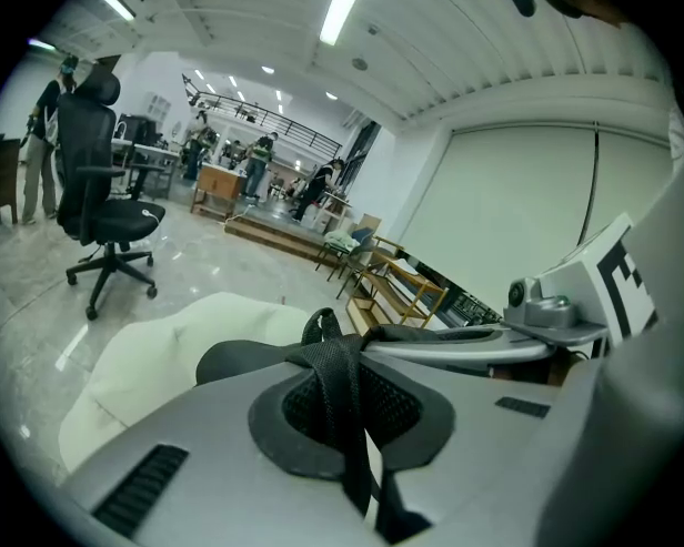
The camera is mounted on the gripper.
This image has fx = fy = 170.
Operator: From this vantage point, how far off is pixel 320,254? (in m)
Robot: 2.50
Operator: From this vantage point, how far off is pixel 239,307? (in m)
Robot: 0.41
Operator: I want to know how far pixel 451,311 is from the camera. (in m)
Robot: 1.48
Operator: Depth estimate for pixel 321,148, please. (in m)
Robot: 5.15
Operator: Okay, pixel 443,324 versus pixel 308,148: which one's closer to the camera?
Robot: pixel 443,324
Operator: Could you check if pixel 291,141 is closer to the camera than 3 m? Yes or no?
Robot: no
